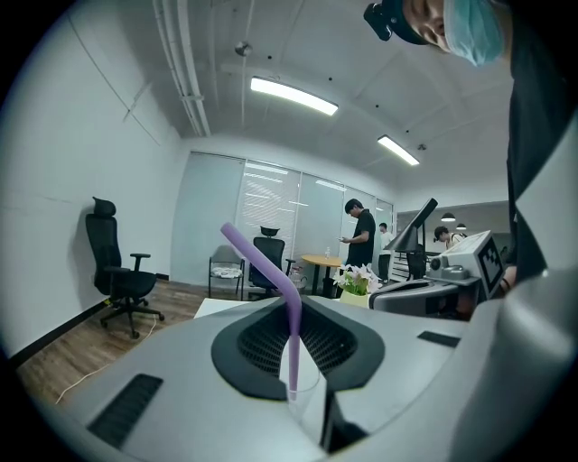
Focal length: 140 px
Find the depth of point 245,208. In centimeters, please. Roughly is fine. Roughly 231 centimeters from the viewpoint.
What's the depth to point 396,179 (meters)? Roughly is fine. 3.61 meters or so.
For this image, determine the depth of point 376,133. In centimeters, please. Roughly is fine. 240 centimeters or so.
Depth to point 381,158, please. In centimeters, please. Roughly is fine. 259 centimeters, roughly.
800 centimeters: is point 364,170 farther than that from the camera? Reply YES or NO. NO
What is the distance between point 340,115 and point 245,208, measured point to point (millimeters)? About 2673 millimeters apart.
